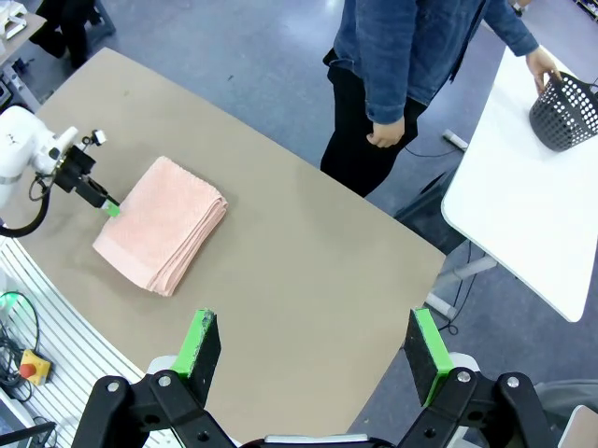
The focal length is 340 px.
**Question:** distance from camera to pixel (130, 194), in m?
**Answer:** I'd say 0.67 meters.

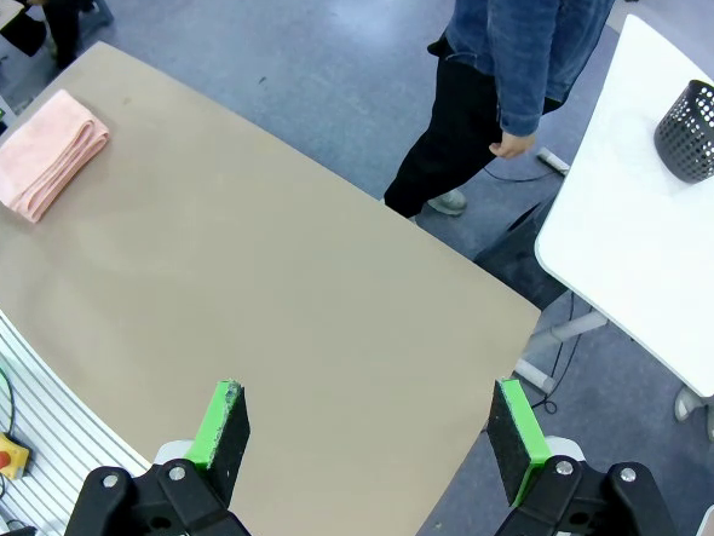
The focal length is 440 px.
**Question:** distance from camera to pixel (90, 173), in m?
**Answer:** I'd say 0.75 meters.

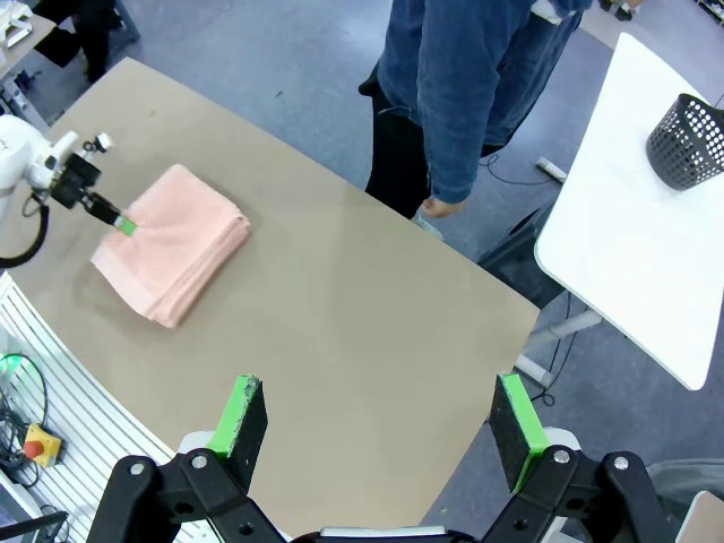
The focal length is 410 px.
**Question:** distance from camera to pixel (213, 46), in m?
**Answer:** I'd say 2.00 meters.

